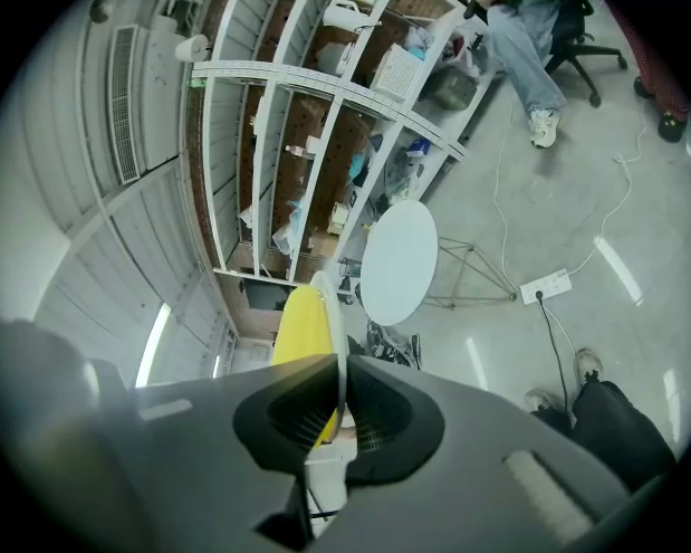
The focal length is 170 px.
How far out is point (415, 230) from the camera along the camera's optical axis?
51.5 cm

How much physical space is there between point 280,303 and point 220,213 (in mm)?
1840

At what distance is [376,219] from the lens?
1740 mm

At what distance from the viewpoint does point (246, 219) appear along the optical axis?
1.51 metres

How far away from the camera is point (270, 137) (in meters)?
1.05

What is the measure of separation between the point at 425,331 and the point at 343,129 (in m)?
1.88

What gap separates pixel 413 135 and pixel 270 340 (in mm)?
6316

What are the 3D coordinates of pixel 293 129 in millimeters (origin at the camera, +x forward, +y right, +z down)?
(1231, -488, -1367)

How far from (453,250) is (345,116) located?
4.853 ft

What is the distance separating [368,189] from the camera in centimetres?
119.9

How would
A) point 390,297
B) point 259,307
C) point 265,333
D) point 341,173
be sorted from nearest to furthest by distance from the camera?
point 390,297 < point 341,173 < point 259,307 < point 265,333

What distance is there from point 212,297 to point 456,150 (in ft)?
15.24

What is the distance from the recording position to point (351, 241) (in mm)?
2200

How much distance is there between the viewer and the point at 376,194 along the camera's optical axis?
1703mm

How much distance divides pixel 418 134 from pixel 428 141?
292mm

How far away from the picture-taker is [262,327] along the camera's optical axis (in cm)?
461.7

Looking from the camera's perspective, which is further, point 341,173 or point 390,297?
point 341,173

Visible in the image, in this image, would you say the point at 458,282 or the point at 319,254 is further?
the point at 319,254

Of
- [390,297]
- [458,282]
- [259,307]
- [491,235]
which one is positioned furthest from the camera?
[259,307]

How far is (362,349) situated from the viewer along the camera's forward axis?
1762 millimetres

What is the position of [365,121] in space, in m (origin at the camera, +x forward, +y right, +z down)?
(1.216, 0.185, -1.424)

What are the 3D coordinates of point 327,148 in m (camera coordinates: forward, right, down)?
(1.411, -0.175, -1.256)

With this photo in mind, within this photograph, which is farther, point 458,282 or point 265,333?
point 265,333
